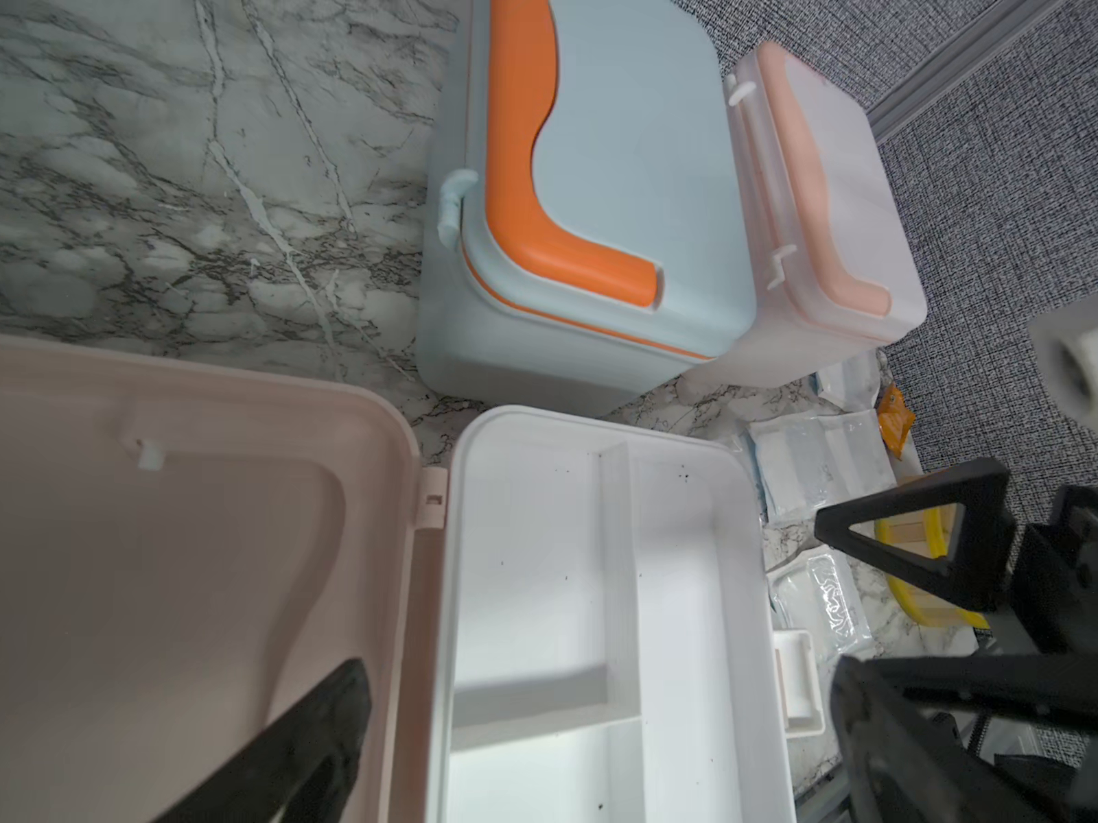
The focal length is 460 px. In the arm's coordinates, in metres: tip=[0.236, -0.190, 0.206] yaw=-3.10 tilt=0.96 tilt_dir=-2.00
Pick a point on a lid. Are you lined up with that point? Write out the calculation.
Lid: pixel (600, 215)
Going straight down, the gripper lands at: (458, 647)
Offset right in the image: about 0.031 m
Offset up in the image: about 0.158 m
Image right, in the arm's axes = (cos(yaw), sin(yaw)) = (cos(-3.10), sin(-3.10)) = (-0.999, -0.042)
Image up, in the arm's axes = (-sin(yaw), cos(yaw)) = (0.042, -0.999)
Move = offset right * image right + offset up * image up = 0.031 * (-0.999, -0.042) + 0.158 * (0.042, -0.999) = (-0.024, -0.159) m
Goal = tip + move = (0.236, -0.190) + (-0.024, -0.159) = (0.212, -0.349) m
Distance to move = sqrt((-0.024)^2 + (-0.159)^2) = 0.161 m
Lined up (within 0.02 m)? 0.161 >= 0.02, so no
